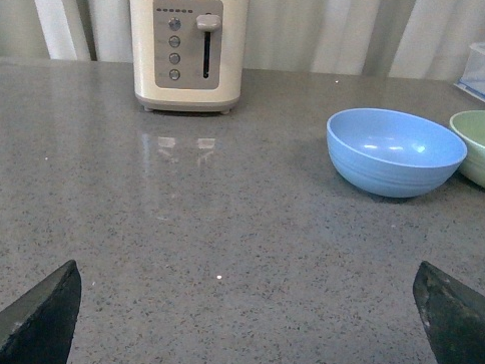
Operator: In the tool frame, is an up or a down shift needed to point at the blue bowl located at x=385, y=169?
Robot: down
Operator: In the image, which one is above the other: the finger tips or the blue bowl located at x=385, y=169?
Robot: the blue bowl located at x=385, y=169
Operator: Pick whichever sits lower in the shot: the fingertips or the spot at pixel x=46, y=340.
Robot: the spot at pixel x=46, y=340
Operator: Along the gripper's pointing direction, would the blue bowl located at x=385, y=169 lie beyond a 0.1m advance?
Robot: yes
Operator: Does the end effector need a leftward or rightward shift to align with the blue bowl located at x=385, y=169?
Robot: right
